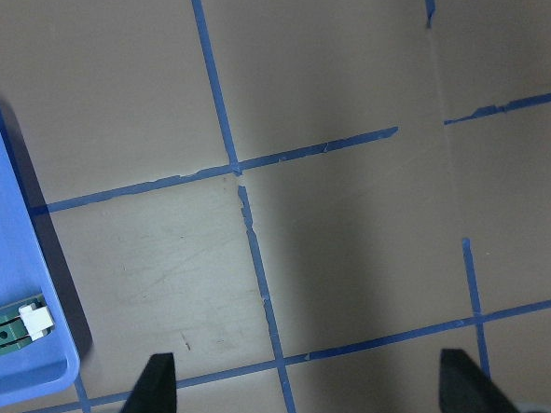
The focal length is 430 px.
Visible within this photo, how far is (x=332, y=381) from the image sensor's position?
52.4 cm

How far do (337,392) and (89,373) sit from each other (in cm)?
29.7

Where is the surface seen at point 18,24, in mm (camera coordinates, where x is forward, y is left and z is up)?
(454, 273, 193)

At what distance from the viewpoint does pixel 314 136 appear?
480mm

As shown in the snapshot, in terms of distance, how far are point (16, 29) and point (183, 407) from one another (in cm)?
46.8

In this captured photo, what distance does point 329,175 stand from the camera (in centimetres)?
48.7

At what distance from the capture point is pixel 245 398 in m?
0.524

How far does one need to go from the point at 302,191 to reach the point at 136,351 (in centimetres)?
27.3

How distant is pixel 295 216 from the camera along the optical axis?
1.617ft

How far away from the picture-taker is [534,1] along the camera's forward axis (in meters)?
0.466

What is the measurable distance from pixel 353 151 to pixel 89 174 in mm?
295

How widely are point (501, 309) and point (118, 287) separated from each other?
451 millimetres

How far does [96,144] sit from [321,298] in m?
0.309

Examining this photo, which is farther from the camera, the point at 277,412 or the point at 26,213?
the point at 277,412

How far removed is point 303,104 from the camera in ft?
1.558

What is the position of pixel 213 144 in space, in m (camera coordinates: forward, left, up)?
(0.478, 0.068, 0.069)

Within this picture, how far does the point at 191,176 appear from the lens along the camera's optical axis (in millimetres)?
483

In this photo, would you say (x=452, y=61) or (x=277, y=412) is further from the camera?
(x=277, y=412)

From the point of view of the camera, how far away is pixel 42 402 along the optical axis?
516mm

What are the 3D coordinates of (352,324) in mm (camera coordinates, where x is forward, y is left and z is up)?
(514, -92, -140)

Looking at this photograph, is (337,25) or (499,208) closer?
(337,25)
